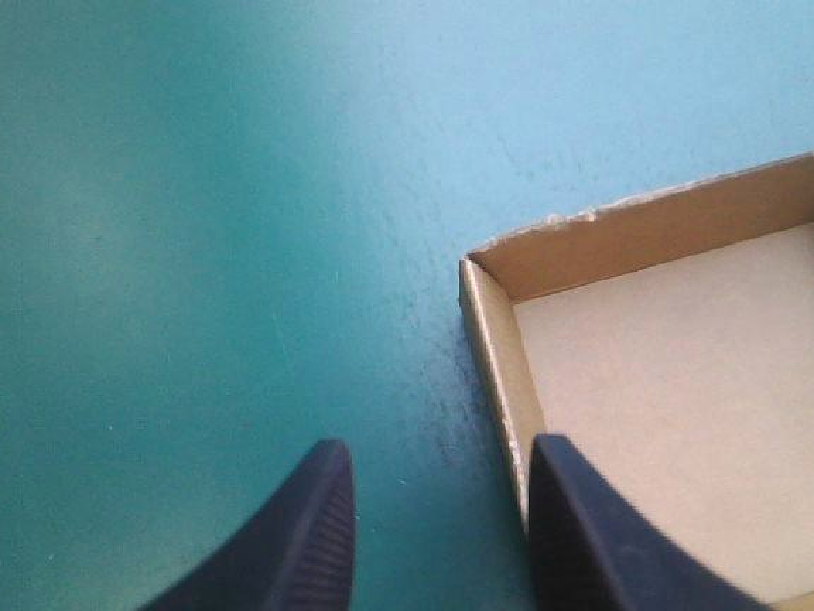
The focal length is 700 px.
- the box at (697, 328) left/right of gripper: right
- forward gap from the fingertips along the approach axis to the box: 9 in
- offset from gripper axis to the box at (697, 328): right 5 in and down 3 in
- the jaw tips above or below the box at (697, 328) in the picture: below
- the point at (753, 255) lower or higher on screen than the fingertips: higher
